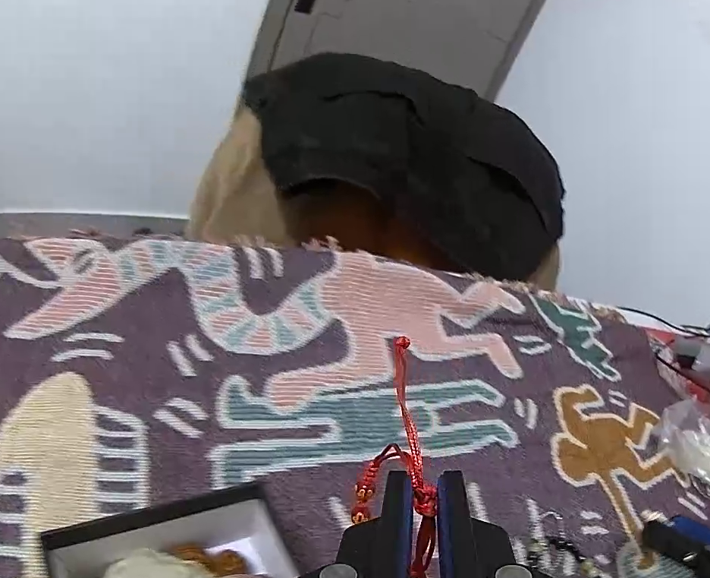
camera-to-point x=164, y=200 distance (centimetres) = 159.7
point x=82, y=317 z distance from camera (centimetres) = 30.2
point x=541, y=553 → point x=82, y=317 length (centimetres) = 35.7
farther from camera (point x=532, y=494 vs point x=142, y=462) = point x=532, y=494
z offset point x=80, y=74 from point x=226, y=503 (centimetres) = 102.9
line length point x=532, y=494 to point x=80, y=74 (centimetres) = 162.2
